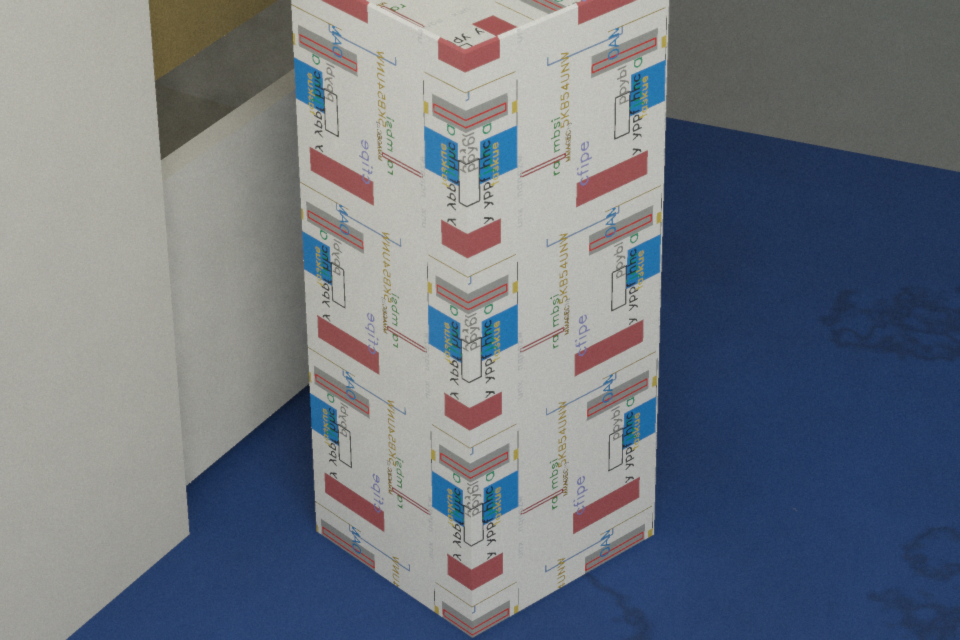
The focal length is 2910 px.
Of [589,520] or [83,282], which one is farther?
[589,520]

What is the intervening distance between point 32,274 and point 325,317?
93 mm

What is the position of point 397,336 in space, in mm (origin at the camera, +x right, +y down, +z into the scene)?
(-23, 4, 793)

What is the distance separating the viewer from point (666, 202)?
40.57 inches

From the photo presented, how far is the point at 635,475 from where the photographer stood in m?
0.843

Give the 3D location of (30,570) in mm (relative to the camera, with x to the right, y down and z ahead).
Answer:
(-123, 69, 798)

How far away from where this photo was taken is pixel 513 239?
0.764 meters

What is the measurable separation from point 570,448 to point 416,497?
0.045m

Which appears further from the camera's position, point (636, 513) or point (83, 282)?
point (636, 513)

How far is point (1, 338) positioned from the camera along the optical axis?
2.483 ft

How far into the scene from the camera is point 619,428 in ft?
2.719

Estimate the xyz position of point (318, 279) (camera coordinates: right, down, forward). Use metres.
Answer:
(-0.045, -0.011, 0.812)

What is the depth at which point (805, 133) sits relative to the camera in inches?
101.20

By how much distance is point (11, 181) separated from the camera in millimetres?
742

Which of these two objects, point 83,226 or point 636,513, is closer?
point 83,226

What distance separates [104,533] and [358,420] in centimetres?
7.9

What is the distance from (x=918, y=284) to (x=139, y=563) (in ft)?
0.965

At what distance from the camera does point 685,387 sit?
0.930 meters

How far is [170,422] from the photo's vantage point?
0.839m

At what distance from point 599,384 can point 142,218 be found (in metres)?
0.135

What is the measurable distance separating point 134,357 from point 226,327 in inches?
2.44
